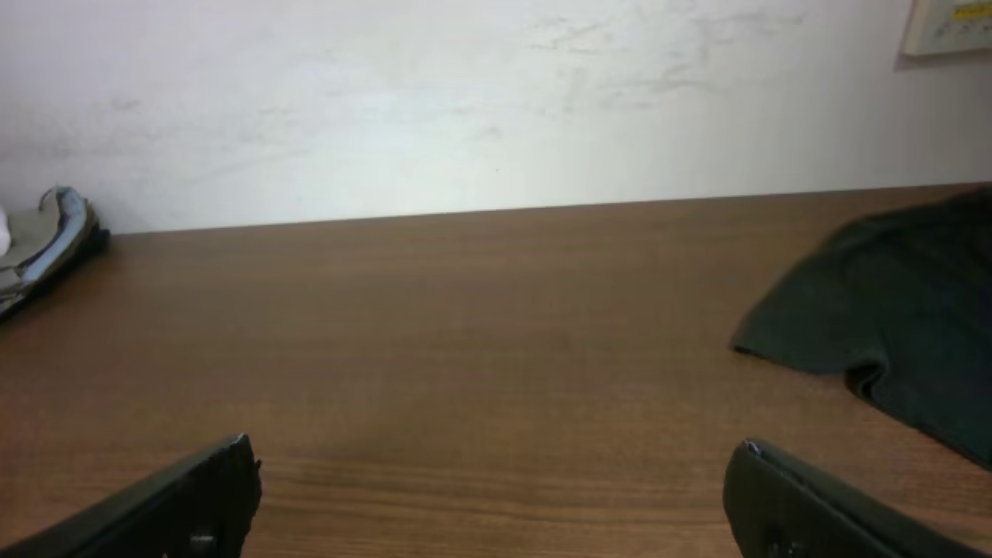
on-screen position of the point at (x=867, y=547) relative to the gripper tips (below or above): Below.
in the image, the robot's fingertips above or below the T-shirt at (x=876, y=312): Below.
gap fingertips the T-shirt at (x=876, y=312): 0.41 meters.
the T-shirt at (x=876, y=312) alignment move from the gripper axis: 0.29 meters right, 0.11 meters down.
